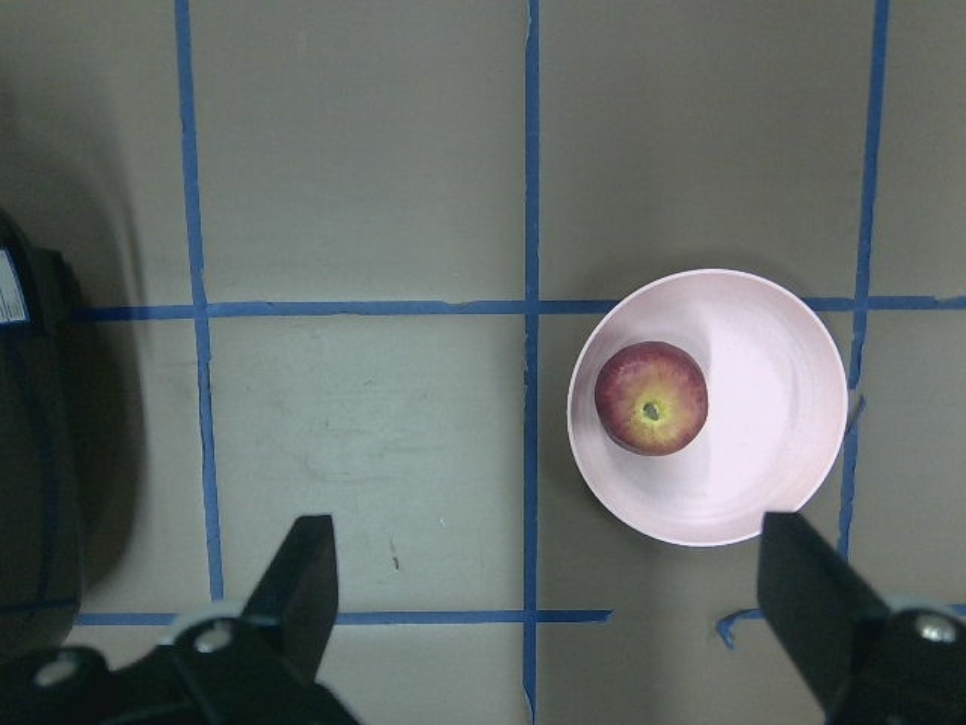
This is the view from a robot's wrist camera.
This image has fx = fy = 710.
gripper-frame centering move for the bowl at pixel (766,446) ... 18 centimeters right, 10 centimeters down
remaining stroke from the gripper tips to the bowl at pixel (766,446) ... 35 centimeters
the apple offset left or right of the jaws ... 8 centimeters right
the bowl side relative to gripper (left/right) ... Right
